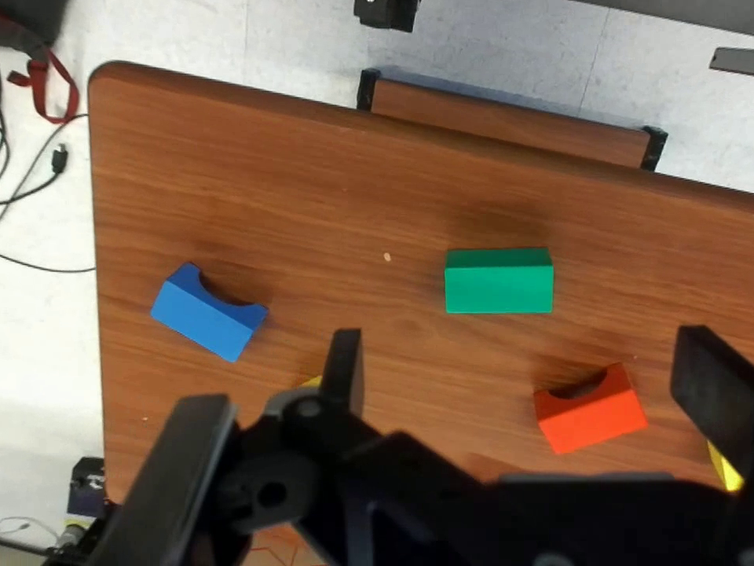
Tap the green block located at [499, 281] on its right side, camera view. Does the green block located at [499, 281] end up closer or farther, relative to the blue arch block located at [203, 317]?
Answer: Closer
Treating the image as a 2D array with row 0 at the bottom, is the orange arch block located at [592, 413] in a higher-numbered row than the blue arch block located at [203, 317]?
Answer: No
